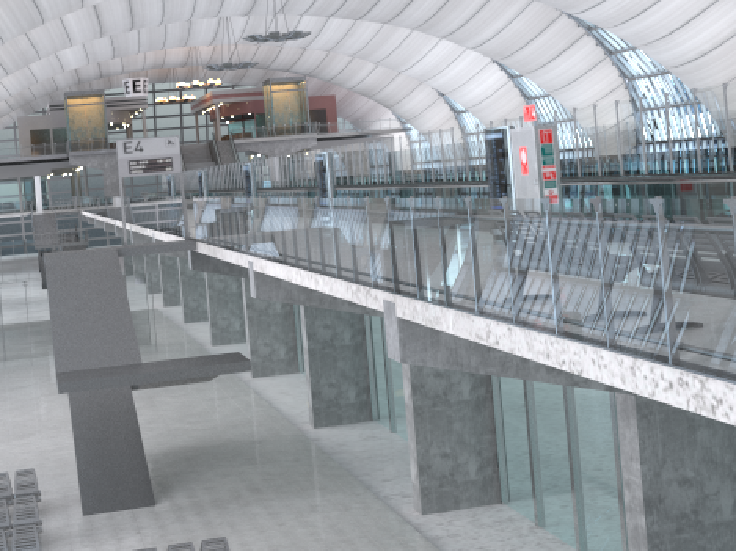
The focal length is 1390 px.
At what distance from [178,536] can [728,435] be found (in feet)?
40.9

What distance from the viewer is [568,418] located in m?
22.6

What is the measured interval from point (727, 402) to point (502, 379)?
1769cm

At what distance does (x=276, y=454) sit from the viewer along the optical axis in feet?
106

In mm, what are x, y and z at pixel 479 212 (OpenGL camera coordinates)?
(978, 553, -12190)

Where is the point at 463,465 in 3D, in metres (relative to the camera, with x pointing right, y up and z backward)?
(1.79, -3.52, -26.31)

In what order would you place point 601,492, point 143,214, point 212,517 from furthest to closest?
point 143,214
point 212,517
point 601,492

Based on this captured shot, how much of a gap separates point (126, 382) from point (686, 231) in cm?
1922

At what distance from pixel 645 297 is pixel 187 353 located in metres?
44.6

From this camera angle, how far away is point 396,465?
30.6 m

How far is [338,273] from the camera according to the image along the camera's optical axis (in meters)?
18.1

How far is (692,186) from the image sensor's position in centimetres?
1835

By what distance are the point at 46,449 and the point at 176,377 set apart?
1039 cm

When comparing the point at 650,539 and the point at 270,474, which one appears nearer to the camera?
the point at 650,539

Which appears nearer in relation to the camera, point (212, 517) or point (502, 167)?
point (502, 167)

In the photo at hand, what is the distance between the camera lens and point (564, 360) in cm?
1063

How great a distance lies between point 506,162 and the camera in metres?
21.9

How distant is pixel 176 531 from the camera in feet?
86.0

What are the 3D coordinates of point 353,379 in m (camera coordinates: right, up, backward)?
(-0.36, -2.63, -36.03)

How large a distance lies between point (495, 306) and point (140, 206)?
37.9 m

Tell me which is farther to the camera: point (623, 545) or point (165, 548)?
point (165, 548)

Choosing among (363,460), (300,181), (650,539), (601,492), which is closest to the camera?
(650,539)

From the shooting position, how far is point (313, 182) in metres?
50.3
